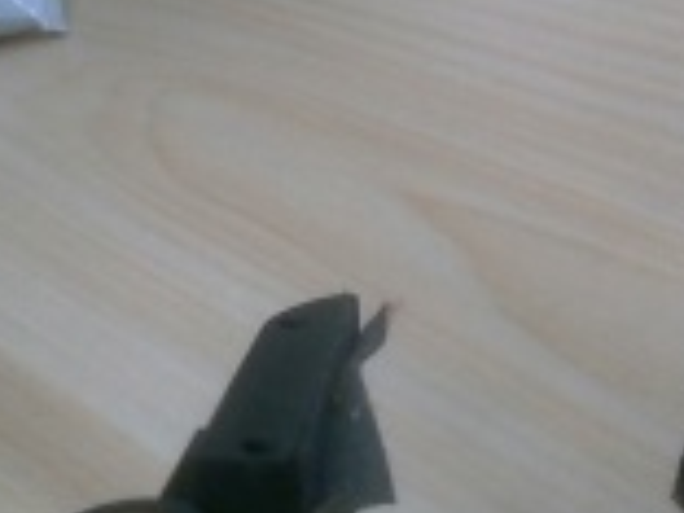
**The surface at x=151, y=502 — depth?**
7.1 cm

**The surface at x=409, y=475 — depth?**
14.0 cm

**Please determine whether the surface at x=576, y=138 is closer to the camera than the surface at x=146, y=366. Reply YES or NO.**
NO

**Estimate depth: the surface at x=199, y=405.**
15.6 cm

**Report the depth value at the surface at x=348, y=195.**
18.9 cm

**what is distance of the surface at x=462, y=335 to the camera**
15.8 cm

